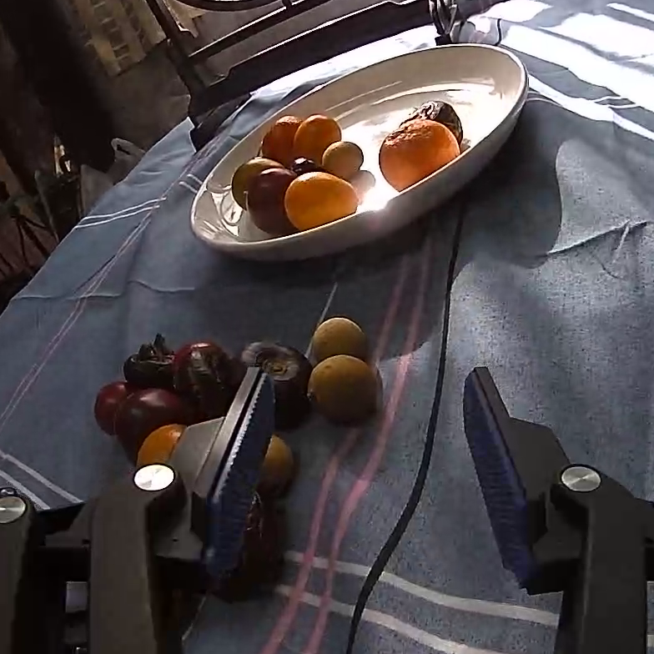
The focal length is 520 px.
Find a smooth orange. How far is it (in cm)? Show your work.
Location: (415, 148)
Endpoints: (381, 172), (448, 128)
Apparent size = √((448 - 381)² + (172 - 128)²) = 80 px
Actual size ≈ 4.4 cm
Distance = focal length · actual size / apparent size = 520 · 4.4 / 80 = 28.6 cm
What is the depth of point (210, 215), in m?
0.365
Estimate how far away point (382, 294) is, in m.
0.255
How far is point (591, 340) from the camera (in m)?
0.174
